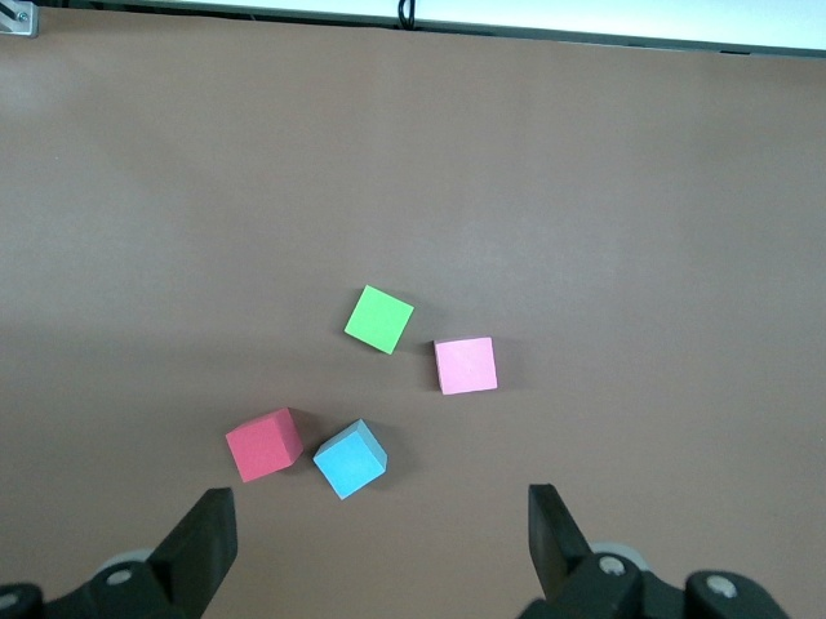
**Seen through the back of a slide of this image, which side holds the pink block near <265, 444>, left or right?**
Right

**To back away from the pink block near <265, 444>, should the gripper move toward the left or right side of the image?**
Right

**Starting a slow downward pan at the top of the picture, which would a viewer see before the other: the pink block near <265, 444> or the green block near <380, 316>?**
The green block

